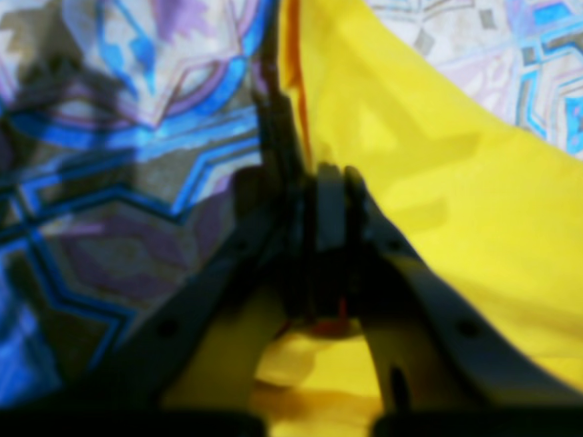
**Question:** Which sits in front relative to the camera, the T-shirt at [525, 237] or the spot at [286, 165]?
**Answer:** spot at [286, 165]

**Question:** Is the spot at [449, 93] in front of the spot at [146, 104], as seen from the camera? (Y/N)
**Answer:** N

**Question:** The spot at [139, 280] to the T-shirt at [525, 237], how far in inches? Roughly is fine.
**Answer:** 6

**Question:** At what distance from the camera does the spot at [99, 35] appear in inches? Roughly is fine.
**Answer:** 4

